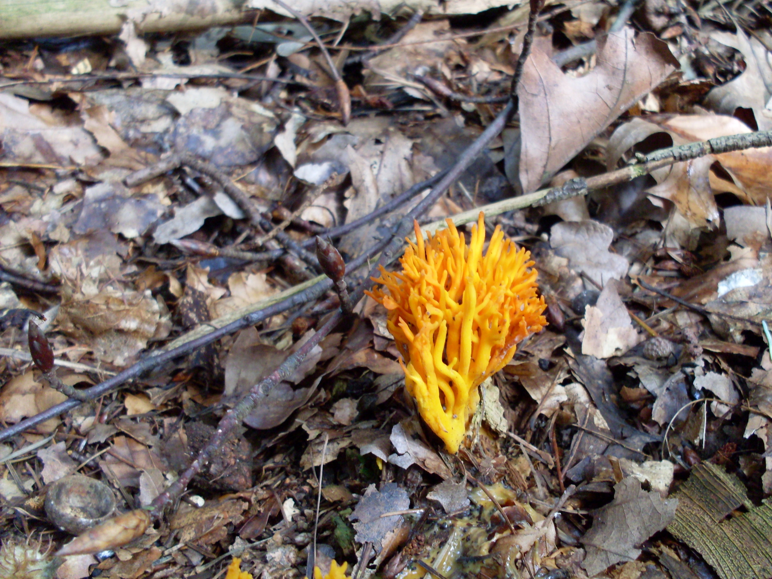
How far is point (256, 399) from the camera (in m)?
0.24
